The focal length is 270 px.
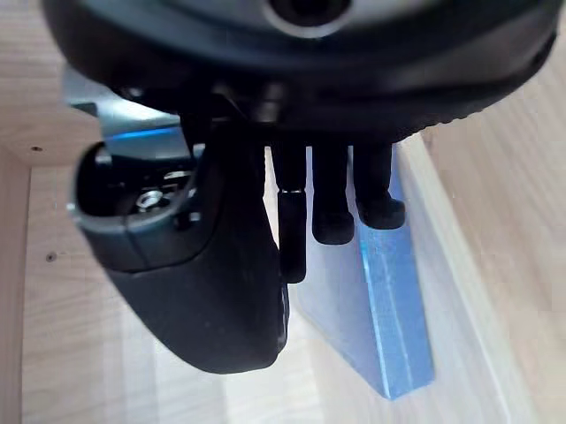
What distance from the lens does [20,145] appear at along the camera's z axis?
32.2 cm

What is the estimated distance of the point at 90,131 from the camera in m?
0.364

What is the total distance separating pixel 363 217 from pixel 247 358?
0.268ft

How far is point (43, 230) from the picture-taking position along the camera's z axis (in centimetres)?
34.6

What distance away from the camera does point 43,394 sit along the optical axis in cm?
29.8

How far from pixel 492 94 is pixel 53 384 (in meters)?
0.473

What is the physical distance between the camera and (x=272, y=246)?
0.266ft

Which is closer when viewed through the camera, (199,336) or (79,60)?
(79,60)

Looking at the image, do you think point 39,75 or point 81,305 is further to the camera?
point 81,305

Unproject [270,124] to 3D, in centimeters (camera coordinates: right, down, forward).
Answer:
(-0.4, -2.1, 6.1)

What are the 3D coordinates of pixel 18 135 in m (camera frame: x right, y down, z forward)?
(-0.324, -0.096, 0.312)

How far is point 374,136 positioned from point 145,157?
2.33 inches

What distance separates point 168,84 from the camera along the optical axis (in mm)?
44

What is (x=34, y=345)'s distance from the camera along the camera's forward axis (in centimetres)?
30.3

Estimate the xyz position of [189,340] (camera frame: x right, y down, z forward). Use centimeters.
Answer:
(-2.6, 3.3, 7.0)

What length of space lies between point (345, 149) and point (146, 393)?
38.5 cm

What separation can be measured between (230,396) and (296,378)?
0.306 ft

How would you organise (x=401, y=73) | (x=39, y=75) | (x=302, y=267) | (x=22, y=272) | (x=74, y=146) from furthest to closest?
1. (x=74, y=146)
2. (x=22, y=272)
3. (x=39, y=75)
4. (x=302, y=267)
5. (x=401, y=73)

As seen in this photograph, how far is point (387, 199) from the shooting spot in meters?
0.128

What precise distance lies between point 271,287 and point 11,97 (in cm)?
37.5

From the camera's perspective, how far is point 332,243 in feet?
0.423

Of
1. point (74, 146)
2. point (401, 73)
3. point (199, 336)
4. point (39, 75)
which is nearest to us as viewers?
point (401, 73)
